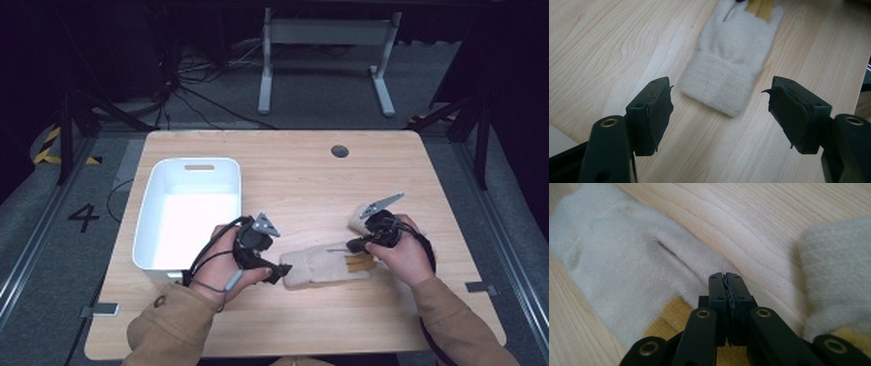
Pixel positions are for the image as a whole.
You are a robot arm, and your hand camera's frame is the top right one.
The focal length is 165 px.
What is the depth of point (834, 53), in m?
0.235
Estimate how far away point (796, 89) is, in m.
0.086
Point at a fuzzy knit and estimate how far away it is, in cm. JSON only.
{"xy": [731, 57], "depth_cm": 18.3}
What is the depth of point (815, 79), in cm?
21.6
